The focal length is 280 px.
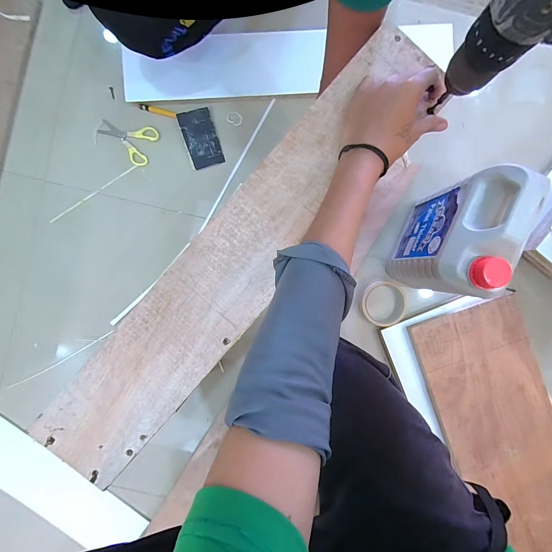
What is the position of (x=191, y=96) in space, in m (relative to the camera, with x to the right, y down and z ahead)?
(-0.173, -0.367, 0.582)

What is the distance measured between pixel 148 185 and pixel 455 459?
83.5 cm

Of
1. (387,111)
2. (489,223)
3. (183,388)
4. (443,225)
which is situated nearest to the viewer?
(387,111)

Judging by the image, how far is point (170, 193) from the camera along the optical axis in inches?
23.03

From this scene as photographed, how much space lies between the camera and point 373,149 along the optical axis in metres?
0.290

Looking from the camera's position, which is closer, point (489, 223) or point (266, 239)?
point (266, 239)

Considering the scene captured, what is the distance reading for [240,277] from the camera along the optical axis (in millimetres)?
341

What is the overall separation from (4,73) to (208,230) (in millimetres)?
620

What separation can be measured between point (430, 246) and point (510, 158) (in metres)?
0.372

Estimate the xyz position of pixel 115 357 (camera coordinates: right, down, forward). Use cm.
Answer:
(-19.1, 9.7, 33.9)

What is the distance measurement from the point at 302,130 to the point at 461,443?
0.659 meters

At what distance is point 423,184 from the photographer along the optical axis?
0.594m

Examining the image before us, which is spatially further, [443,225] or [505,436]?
[505,436]

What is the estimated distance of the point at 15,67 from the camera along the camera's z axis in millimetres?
571

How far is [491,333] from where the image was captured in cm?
57.3

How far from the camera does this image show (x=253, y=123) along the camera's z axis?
23.47 inches

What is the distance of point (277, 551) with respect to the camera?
13.8 centimetres

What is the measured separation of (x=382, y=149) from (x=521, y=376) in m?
0.583

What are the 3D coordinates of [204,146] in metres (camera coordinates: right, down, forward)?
(-0.147, -0.265, 0.583)

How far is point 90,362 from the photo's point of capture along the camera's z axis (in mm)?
338

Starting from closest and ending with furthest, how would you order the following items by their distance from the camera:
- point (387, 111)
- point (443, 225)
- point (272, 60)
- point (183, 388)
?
1. point (387, 111)
2. point (183, 388)
3. point (443, 225)
4. point (272, 60)

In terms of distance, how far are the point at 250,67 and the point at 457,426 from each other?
829mm

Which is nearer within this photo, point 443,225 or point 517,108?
point 443,225
